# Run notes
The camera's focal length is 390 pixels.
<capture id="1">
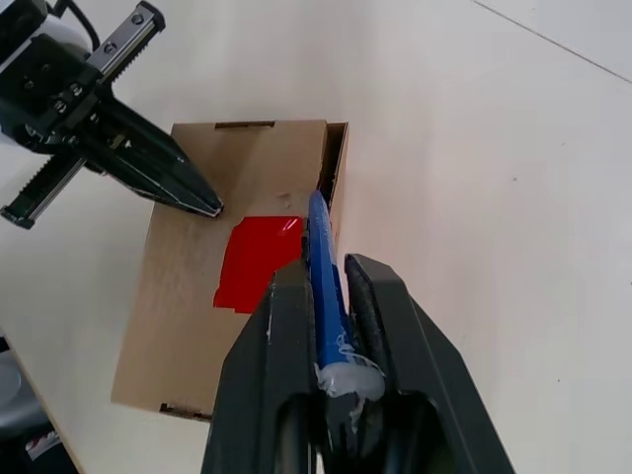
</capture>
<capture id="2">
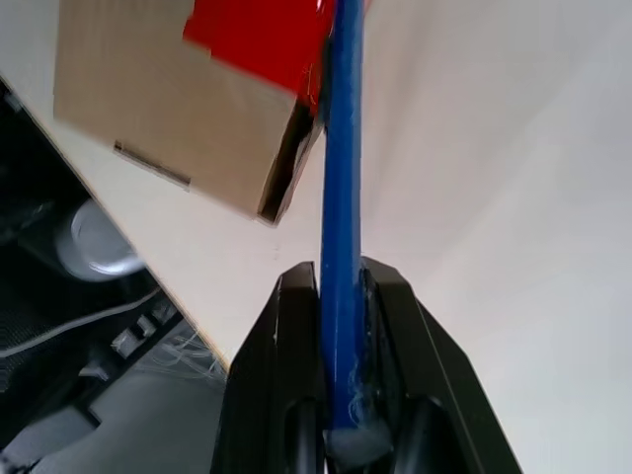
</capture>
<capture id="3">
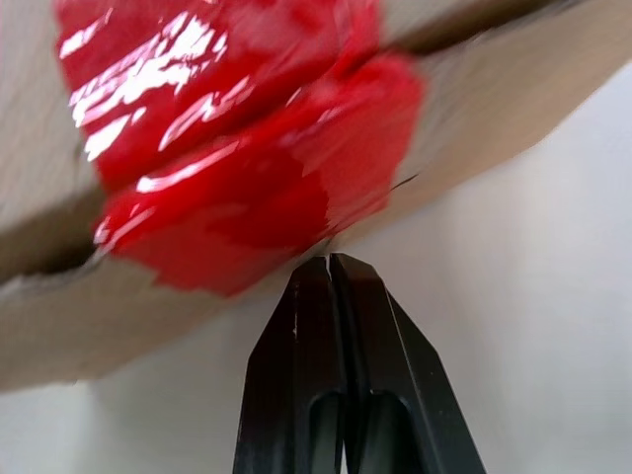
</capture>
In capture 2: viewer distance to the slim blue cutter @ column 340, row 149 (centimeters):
8.3
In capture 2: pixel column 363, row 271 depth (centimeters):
8.0
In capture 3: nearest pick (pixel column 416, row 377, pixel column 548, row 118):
pixel column 416, row 377
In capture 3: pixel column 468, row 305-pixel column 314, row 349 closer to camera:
pixel column 314, row 349
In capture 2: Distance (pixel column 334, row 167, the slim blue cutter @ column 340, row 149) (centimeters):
0.4
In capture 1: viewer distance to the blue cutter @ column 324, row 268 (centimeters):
8.5
